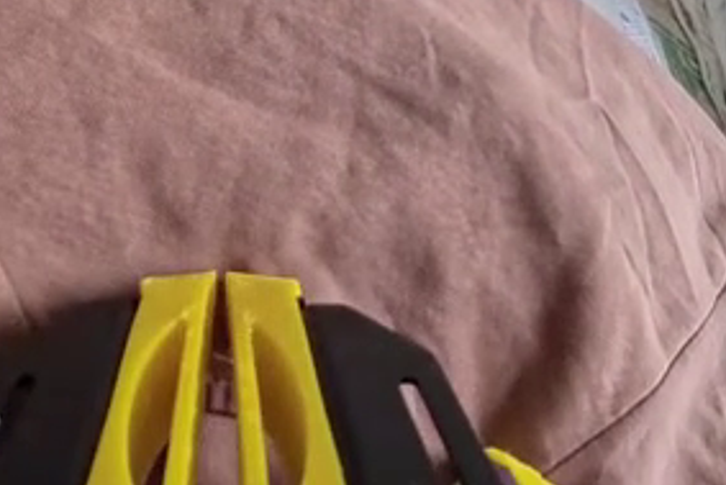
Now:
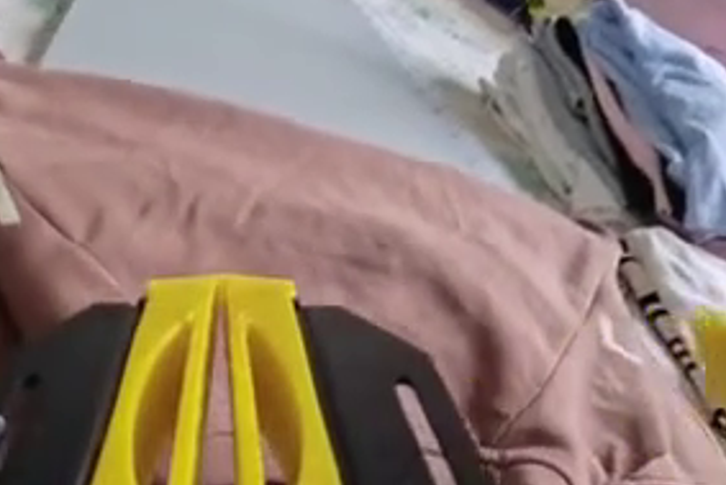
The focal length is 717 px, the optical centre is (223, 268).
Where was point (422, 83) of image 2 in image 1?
out of view
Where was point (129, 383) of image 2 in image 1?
moved
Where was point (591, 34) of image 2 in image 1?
out of view
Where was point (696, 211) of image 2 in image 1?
out of view
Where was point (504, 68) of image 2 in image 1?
out of view
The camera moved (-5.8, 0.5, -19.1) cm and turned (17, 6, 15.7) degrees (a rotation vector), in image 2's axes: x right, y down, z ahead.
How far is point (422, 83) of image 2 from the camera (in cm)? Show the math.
Match in image 1: out of view, so can't triangulate
Depth by eye ≈ 104.9 cm
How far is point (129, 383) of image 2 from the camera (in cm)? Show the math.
Match in image 1: it moved, so can't triangulate
Depth by eye ≈ 9.9 cm
